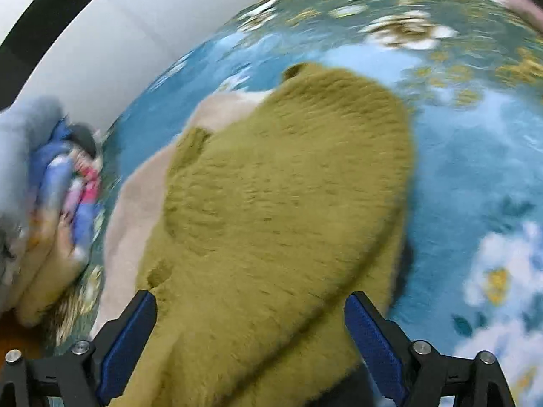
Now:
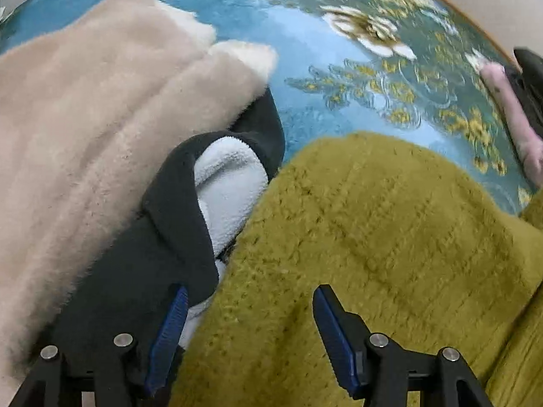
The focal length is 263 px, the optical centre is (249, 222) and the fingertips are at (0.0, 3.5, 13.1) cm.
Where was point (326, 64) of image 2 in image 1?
[393, 84]
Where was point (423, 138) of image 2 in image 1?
[492, 105]
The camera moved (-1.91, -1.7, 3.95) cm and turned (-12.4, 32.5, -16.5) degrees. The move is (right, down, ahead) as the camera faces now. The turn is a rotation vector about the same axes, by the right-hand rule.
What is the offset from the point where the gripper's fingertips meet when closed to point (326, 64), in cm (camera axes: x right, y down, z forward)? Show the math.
In image 1: (393, 84)
Lens distortion: too large to triangulate
Depth by eye ~ 25.5 cm
Right of the camera ~ 9.0 cm
Down from the camera ~ -18.3 cm
Offset = (right, down, depth) - fingertips = (9.0, -18.3, 25.5) - (0.0, 3.5, 13.1) = (9.0, -21.8, 12.4) cm
Between the fingers? no
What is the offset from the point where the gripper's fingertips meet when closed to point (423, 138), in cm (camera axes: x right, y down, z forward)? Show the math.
In image 1: (492, 105)
Lens distortion: too large to triangulate
Depth by eye ~ 22.9 cm
Right of the camera ~ 19.0 cm
Down from the camera ~ -9.2 cm
Offset = (right, down, depth) - fingertips = (19.0, -9.2, 22.9) - (0.0, 3.5, 13.1) = (19.0, -12.7, 9.8) cm
Between the fingers? no
